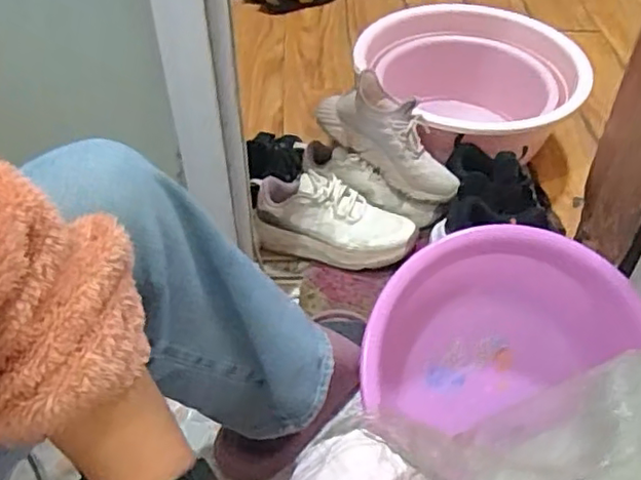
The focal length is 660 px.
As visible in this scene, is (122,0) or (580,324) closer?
(122,0)

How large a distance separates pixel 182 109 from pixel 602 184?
544 mm

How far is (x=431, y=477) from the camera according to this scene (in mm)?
572

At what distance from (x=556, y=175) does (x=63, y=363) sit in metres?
0.997

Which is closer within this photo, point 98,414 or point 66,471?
point 98,414

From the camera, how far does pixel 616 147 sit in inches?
32.78

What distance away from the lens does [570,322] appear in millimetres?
808

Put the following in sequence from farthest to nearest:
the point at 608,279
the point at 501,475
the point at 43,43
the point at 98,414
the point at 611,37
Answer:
1. the point at 611,37
2. the point at 608,279
3. the point at 43,43
4. the point at 501,475
5. the point at 98,414

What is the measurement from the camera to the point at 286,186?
1012 mm

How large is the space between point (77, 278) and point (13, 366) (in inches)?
2.14

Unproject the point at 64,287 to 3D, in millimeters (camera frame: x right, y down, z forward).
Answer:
(-137, 25, 351)

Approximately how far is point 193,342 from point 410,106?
1.747 ft

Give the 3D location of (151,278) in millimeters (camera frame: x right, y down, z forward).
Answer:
(-123, 28, 479)

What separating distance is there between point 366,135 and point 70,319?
2.250 feet

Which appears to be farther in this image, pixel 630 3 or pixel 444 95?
pixel 630 3

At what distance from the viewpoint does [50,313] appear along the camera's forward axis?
344mm

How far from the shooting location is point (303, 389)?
674 millimetres

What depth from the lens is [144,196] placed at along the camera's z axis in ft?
1.537

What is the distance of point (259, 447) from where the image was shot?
2.598 ft

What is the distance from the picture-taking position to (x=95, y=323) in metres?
0.354

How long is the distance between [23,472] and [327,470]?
40.1cm

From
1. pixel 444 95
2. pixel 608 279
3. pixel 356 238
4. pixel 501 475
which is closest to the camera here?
pixel 501 475

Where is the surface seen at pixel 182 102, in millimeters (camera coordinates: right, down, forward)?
(-145, -145, 689)
